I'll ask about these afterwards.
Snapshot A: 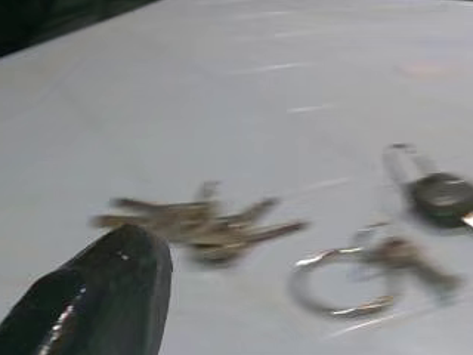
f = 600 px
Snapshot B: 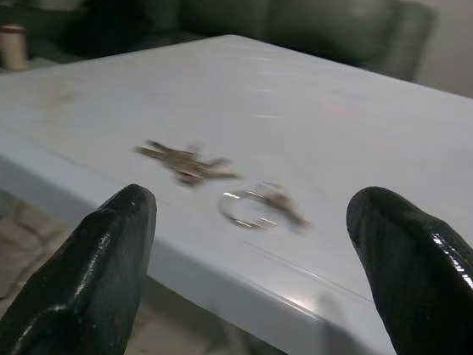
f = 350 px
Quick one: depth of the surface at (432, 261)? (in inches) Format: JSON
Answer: {"result_in": 2.7}
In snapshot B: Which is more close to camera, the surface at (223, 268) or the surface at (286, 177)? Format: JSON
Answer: {"result": "surface at (223, 268)"}
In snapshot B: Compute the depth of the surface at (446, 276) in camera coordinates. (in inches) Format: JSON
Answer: {"result_in": 2.6}
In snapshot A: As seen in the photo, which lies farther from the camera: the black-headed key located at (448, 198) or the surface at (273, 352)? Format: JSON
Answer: {"result": "black-headed key located at (448, 198)"}
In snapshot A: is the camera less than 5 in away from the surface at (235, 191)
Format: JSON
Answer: {"result": false}
